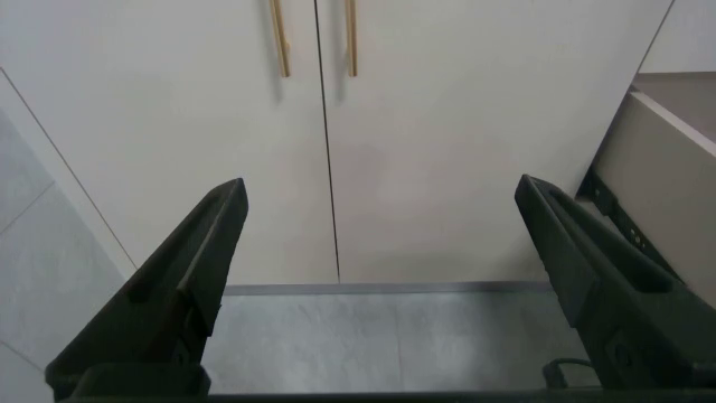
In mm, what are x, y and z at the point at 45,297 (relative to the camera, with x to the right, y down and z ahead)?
(-448, 133, 516)

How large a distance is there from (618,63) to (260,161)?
1.537ft

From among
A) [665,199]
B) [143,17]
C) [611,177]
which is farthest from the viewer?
[611,177]

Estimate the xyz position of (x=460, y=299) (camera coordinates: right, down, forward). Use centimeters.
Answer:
(22.7, 20.5, 78.9)

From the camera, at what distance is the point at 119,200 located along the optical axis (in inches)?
21.96

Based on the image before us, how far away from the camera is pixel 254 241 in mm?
618

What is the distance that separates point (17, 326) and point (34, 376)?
0.278 ft

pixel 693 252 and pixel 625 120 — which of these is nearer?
pixel 693 252

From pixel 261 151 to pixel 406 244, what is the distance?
0.958 ft

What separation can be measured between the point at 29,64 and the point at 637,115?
76.2 centimetres

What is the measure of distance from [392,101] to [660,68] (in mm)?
328

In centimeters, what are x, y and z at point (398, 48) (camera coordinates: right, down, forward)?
(4.8, -17.8, 41.1)

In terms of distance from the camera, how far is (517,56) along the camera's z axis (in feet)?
1.377

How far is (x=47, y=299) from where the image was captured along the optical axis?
0.521 m

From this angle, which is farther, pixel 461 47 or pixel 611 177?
pixel 611 177

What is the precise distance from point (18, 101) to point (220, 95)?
9.98 inches

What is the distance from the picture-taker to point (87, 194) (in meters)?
0.547

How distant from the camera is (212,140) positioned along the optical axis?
488 mm

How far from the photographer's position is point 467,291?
800mm

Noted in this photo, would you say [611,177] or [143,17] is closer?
[143,17]

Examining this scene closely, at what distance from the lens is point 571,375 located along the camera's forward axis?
0.685 meters

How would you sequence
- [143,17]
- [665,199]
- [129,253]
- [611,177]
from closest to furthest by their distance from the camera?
[143,17] → [665,199] → [611,177] → [129,253]

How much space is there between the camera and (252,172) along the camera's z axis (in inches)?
20.60
